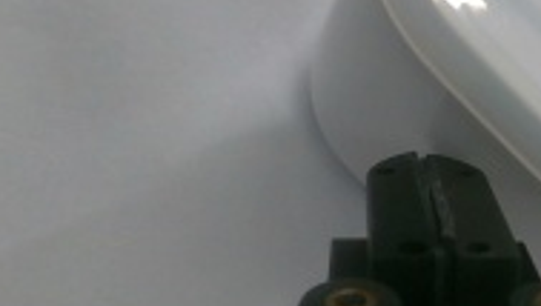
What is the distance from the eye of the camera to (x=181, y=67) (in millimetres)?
195

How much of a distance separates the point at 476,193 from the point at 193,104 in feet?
0.354

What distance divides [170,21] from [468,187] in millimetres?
122

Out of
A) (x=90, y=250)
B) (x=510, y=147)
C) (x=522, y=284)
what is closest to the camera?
(x=522, y=284)

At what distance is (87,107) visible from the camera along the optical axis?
0.185 m

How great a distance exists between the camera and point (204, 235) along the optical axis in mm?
179

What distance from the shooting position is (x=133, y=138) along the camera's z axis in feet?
0.607

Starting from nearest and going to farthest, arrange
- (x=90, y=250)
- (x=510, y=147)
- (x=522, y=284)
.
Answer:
(x=522, y=284)
(x=510, y=147)
(x=90, y=250)

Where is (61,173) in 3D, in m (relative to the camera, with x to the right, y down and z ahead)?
(-0.055, 0.006, 0.178)

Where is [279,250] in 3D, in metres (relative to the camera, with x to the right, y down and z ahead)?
(0.003, 0.028, 0.181)

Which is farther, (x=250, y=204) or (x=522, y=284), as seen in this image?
(x=250, y=204)

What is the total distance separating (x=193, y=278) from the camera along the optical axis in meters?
0.174

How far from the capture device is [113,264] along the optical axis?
17.2 cm

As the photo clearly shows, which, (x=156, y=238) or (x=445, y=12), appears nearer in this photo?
(x=445, y=12)

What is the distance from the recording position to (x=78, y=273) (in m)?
0.170

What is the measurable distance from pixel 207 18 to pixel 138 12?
0.78 inches

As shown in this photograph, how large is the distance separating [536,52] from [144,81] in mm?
119

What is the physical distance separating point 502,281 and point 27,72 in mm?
147

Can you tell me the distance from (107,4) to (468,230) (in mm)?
143

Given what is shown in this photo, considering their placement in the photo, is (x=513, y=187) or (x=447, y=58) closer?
(x=447, y=58)

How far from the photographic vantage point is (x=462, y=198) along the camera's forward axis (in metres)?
0.099

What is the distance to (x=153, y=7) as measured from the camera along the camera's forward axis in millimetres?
200

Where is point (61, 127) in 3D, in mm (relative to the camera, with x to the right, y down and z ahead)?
(-55, -6, 182)
